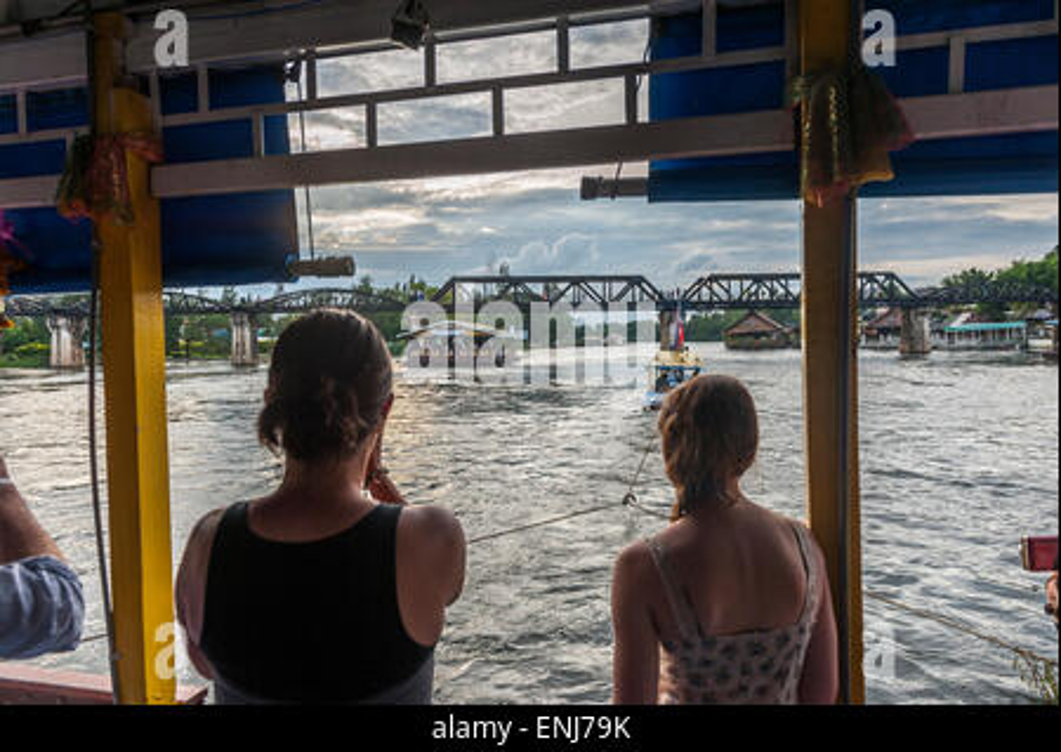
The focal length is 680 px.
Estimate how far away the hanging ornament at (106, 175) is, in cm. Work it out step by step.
Opposite edges: (66, 158), (161, 158)
Actual span ~ 29.7 cm
Span in pixels = 161 - 66 = 95 px
Depth = focal length * actual span / span in pixels = 680 * 29.7 / 95 = 212.6 cm
